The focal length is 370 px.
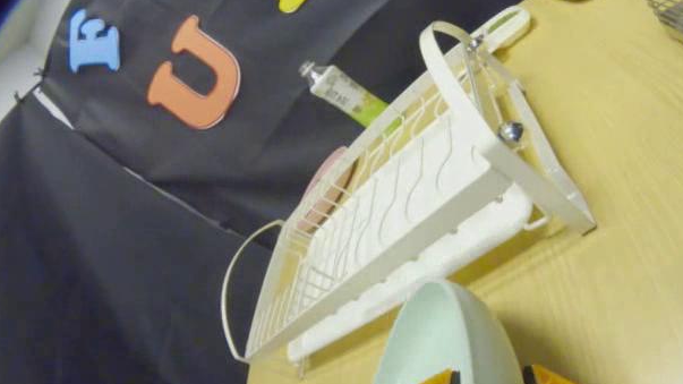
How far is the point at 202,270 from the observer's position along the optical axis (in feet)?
3.344

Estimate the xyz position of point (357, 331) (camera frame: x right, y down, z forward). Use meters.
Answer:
(0.007, 0.152, 0.333)

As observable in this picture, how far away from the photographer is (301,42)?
804mm

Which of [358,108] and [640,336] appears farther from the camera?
[358,108]

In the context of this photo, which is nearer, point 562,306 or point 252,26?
point 562,306

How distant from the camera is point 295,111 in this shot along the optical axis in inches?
36.38

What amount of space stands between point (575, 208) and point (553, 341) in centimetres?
7.8

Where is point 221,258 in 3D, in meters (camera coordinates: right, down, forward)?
(-0.387, 0.213, 1.070)

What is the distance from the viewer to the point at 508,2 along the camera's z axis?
62.1cm

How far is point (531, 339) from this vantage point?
0.491 feet

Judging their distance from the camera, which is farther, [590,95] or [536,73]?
[536,73]

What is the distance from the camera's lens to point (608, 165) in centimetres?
17.4

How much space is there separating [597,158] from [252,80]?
86.7 centimetres

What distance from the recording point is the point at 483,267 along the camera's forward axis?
22.1 centimetres

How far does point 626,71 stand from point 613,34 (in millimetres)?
100

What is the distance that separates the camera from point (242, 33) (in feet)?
2.661

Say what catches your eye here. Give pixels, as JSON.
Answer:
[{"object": "pale plate", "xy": [462, 356]}, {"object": "white dish rack", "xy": [400, 207]}]

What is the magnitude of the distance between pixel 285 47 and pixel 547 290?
844mm
